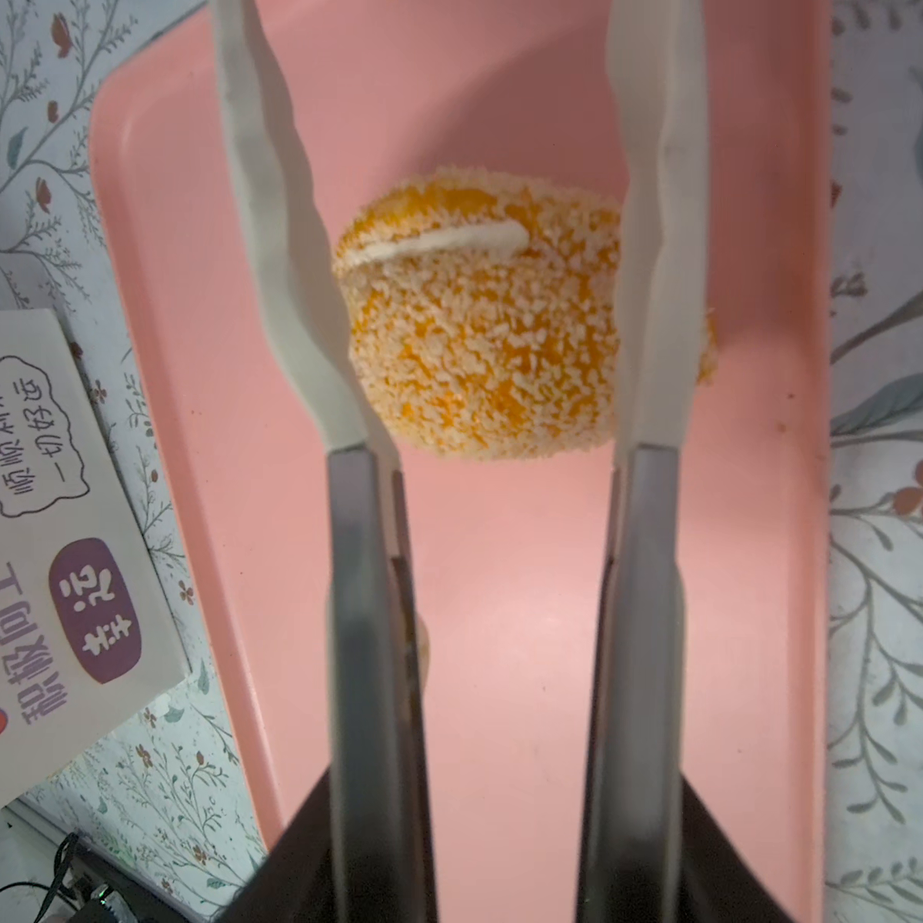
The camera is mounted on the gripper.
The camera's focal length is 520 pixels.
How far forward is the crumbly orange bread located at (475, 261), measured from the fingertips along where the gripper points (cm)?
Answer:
4.8
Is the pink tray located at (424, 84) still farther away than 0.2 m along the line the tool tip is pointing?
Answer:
no
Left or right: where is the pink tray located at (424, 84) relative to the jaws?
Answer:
left
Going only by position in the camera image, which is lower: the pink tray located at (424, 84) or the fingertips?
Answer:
the fingertips
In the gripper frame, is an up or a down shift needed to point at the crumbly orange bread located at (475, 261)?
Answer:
up
